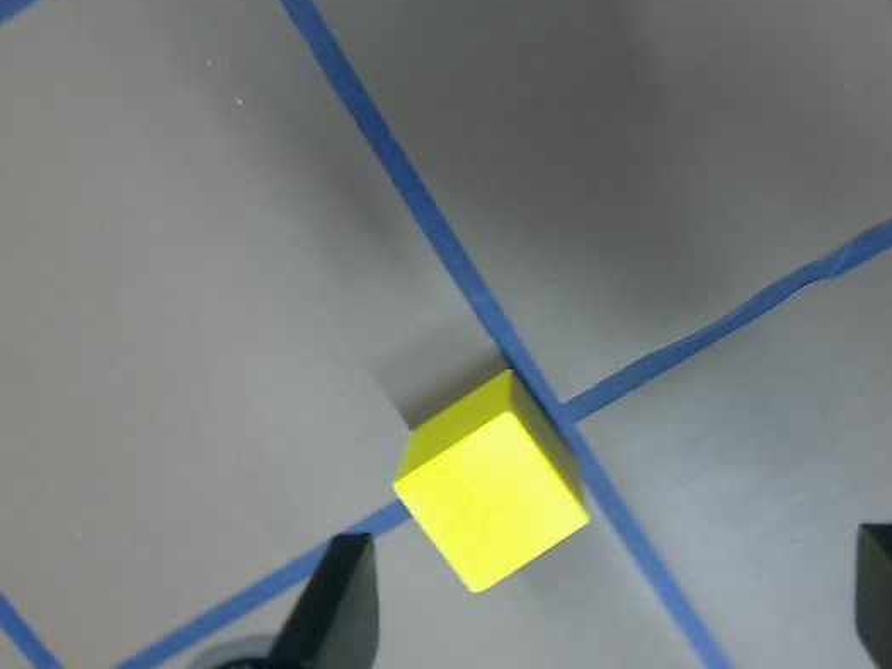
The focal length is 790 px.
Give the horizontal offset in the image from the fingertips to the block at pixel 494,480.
left by 3.2 centimetres

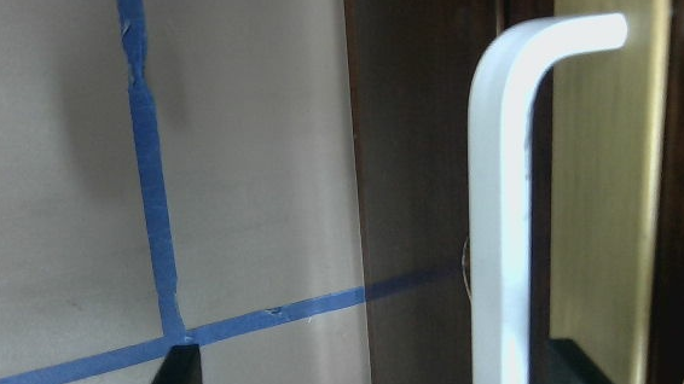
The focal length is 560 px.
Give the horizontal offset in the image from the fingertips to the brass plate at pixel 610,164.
right by 5.3 centimetres

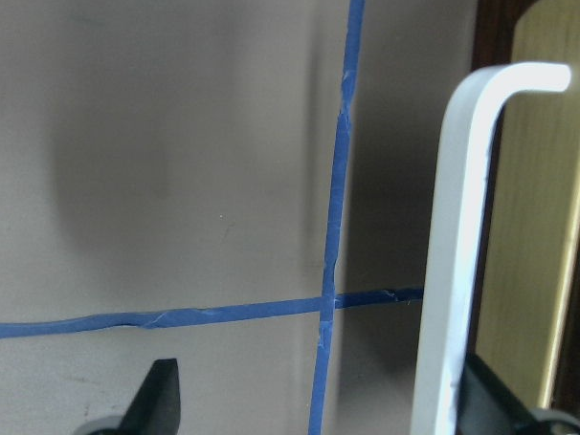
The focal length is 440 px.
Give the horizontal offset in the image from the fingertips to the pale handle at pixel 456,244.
right by 4.7 centimetres

